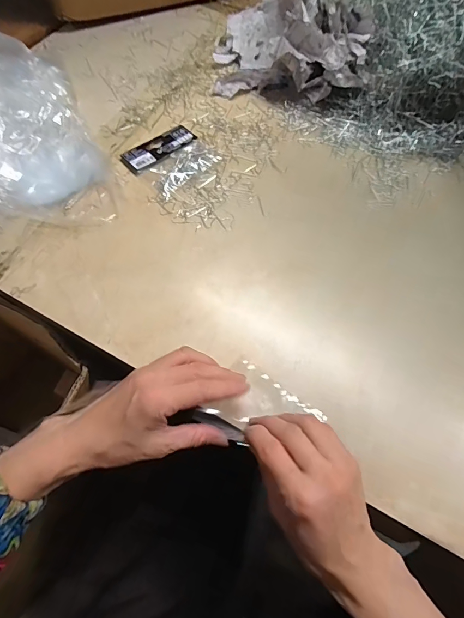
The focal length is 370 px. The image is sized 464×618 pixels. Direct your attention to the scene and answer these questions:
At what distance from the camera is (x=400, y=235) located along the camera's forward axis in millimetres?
437

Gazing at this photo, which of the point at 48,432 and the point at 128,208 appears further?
the point at 128,208

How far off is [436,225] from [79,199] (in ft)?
1.421

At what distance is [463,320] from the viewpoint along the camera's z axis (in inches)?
15.62

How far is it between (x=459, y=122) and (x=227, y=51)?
346mm

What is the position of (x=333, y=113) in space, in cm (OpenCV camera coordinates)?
(14.3, -27.6, 51.4)

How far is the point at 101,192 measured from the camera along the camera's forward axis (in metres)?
0.442

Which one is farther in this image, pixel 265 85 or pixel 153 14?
pixel 153 14

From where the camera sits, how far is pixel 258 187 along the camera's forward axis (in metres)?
0.455

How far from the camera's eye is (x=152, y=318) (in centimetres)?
37.9

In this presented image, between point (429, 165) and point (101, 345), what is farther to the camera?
point (429, 165)

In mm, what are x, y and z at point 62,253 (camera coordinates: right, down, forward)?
(-189, -61, 402)

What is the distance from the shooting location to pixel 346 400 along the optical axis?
0.352 meters

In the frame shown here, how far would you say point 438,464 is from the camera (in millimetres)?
330

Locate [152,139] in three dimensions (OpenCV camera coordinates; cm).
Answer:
(-10.6, -22.6, 47.9)

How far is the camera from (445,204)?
1.503 ft

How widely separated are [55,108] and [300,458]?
1.581ft

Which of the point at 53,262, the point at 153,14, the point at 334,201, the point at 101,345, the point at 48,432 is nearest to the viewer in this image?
the point at 48,432

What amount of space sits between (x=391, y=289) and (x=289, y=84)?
0.348 m

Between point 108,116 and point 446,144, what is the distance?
0.457 m

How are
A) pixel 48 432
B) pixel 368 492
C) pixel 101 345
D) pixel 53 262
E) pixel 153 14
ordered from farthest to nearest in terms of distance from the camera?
pixel 153 14, pixel 53 262, pixel 101 345, pixel 368 492, pixel 48 432

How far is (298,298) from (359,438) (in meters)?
0.147

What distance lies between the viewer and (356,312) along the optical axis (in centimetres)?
39.4
